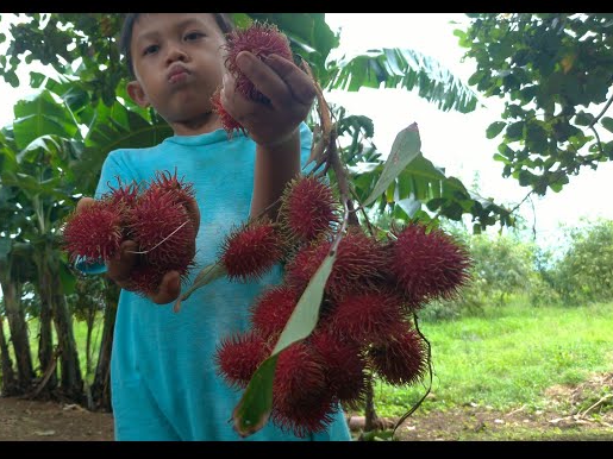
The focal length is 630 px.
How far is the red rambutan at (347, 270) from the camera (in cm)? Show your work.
Opposite edges: (288, 284), (380, 244)
True size ≈ 6.3 cm
Size in the image = √((380 − 288)² + (284 − 244)²) = 100 px
Distance from the camera = focal length × true size ÷ size in the image = 630 × 6.3 ÷ 100 = 39.7 cm
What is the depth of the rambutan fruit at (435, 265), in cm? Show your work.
Opposite edges: (389, 266), (470, 266)
True size ≈ 5.3 cm
Size in the image = 470 − 389 = 81 px
Distance from the camera = focal length × true size ÷ size in the image = 630 × 5.3 ÷ 81 = 41.2 cm
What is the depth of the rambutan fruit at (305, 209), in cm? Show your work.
Opposite edges: (309, 175), (309, 242)
True size ≈ 4.4 cm
Size in the image = 242 − 175 = 67 px
Distance from the camera = focal length × true size ÷ size in the image = 630 × 4.4 ÷ 67 = 41.4 cm
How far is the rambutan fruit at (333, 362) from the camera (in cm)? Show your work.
Opposite edges: (325, 330), (358, 400)
True size ≈ 4.9 cm
Size in the image = √((358 − 325)² + (400 − 330)²) = 77 px
Distance from the camera = focal length × true size ÷ size in the image = 630 × 4.9 ÷ 77 = 40.1 cm
